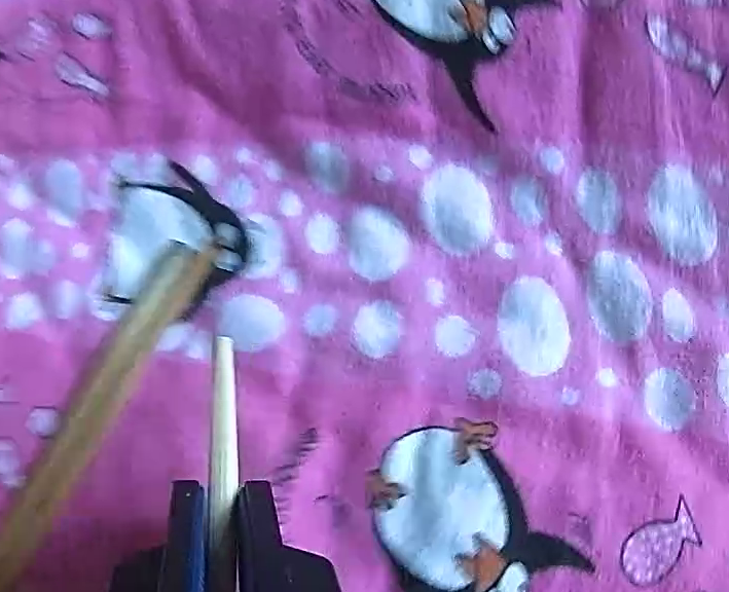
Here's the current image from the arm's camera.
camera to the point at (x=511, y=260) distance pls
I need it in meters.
It's 0.160 meters away.
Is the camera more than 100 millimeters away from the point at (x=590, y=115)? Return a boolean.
true
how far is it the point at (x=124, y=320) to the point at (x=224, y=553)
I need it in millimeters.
Estimated: 92 millimeters.
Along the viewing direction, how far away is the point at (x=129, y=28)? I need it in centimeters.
The depth is 18.9 centimeters.
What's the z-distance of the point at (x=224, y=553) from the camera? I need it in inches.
Around 4.2 inches.
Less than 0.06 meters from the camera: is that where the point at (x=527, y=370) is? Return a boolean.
false
